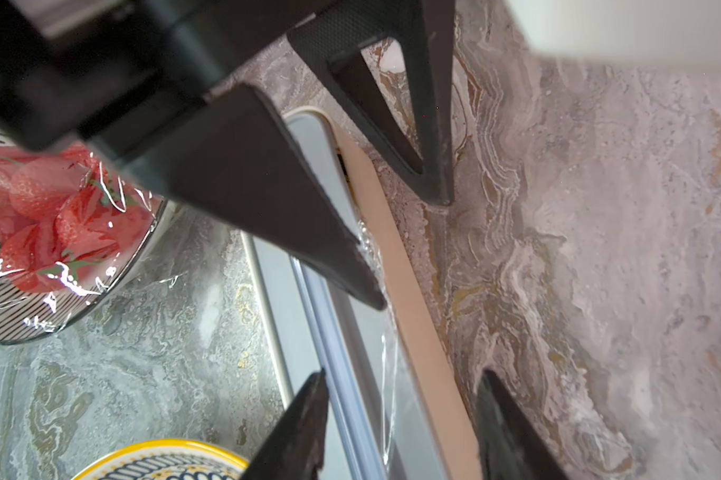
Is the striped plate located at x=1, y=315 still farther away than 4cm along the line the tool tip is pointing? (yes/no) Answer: yes
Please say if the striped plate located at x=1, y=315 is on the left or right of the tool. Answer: In this image, the striped plate located at x=1, y=315 sits on the gripper's left.
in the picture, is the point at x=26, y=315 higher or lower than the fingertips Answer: In the picture, the point at x=26, y=315 appears higher than the fingertips.
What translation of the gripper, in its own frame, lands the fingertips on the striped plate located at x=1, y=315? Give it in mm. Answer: Measured from the fingertips in the tool frame, the striped plate located at x=1, y=315 lies 219mm left, 57mm down and 81mm forward.
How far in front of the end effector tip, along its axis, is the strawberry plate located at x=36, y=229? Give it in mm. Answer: The approach depth from the fingertips to the strawberry plate located at x=36, y=229 is about 102mm.
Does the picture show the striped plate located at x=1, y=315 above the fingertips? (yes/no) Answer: Yes.
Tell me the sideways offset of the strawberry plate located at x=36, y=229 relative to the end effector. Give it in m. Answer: Taken left-right from the claw, the strawberry plate located at x=36, y=229 is located 0.202m left.
